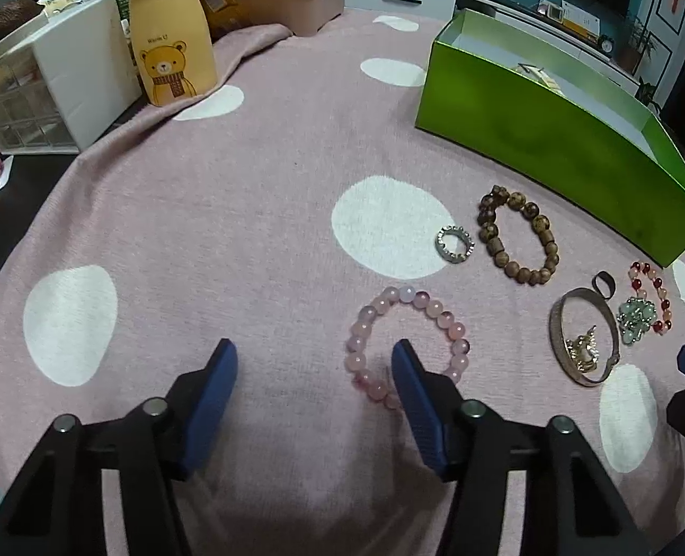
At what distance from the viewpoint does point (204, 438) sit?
78 millimetres

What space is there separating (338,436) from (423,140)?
0.661 ft

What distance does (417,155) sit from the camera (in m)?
0.21

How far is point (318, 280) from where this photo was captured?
0.15m

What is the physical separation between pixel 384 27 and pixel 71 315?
0.49 m

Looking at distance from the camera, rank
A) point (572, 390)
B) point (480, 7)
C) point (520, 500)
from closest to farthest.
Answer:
1. point (520, 500)
2. point (572, 390)
3. point (480, 7)

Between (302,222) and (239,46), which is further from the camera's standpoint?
(239,46)

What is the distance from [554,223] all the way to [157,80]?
329 mm

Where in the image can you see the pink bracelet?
[356, 343]

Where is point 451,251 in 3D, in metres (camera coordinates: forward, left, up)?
(0.171, -0.060, 0.014)

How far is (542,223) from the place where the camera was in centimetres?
17.9

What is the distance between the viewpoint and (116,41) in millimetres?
171

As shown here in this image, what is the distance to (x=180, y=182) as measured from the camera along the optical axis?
0.18 meters

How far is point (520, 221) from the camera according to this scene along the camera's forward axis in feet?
0.62

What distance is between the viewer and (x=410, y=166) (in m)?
0.20

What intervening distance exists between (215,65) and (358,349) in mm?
283

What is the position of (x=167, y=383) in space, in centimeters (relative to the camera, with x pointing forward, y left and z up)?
(12.0, 7.4, -4.6)

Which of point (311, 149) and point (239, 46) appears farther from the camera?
point (239, 46)
